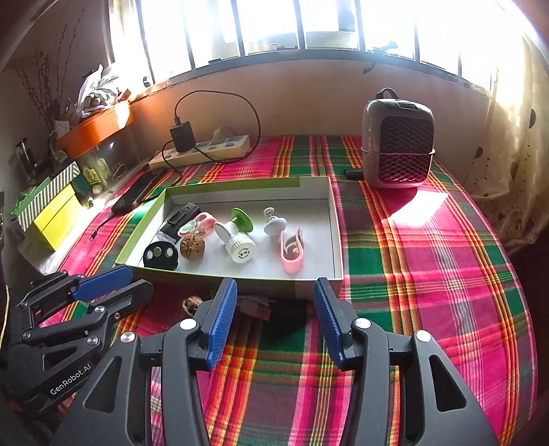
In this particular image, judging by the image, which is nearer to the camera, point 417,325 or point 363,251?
point 417,325

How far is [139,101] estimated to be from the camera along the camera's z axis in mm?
451

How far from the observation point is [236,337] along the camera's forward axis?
0.525 ft

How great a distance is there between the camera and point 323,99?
409mm

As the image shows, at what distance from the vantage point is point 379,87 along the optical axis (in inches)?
13.87

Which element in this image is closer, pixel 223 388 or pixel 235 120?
pixel 223 388

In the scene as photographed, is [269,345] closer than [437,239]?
Yes

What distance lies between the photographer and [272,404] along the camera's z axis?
116mm

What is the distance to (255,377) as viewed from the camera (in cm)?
13.3

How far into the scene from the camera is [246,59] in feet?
1.206

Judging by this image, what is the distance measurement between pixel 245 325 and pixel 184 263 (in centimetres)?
10.5

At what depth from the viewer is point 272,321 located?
0.168 meters

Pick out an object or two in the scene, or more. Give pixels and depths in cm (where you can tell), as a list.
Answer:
- black charger (183, 137): 41.9 cm
- small cable plug (255, 307)
- walnut (192, 247): 21.4 cm
- grey fan heater (397, 143): 22.4 cm

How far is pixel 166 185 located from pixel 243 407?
15.79 inches

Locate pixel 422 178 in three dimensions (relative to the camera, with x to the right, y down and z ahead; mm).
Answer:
(226, -78, 254)

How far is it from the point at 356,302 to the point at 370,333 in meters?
0.109

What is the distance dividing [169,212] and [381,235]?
0.297 meters

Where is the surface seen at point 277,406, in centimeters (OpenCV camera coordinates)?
(0.3, 12.9, 11.5)
